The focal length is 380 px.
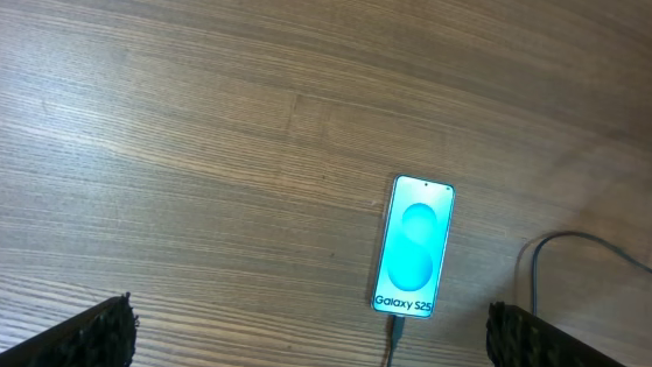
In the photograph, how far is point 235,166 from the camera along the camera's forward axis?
370mm

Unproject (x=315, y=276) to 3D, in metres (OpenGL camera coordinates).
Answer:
(-0.011, -0.095, -0.386)

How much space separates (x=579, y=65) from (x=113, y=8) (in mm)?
518

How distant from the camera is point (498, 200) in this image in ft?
1.42

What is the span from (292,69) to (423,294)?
272 millimetres

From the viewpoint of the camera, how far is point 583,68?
0.46 m

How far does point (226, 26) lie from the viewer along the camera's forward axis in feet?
1.22

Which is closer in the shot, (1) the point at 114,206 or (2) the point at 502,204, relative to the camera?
(1) the point at 114,206

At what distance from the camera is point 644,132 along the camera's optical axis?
482mm

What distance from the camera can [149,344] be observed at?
35.0 centimetres

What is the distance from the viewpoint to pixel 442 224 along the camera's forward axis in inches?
16.07

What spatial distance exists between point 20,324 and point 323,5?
417 mm

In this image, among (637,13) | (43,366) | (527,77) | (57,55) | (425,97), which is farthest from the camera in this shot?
(637,13)

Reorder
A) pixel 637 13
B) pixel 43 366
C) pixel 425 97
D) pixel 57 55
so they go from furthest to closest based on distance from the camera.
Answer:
pixel 637 13 > pixel 425 97 > pixel 57 55 > pixel 43 366

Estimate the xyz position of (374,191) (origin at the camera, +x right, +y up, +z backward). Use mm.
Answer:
(51, -9, -401)

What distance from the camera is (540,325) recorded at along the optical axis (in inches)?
3.17

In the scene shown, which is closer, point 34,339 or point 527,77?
point 34,339

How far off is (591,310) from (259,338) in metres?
0.40

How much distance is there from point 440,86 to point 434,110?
27mm

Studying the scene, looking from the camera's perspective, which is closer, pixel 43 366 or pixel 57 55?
pixel 43 366

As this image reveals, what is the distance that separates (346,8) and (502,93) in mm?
201

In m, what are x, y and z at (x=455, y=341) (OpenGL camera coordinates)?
(0.144, -0.177, -0.420)

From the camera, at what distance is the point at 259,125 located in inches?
14.79
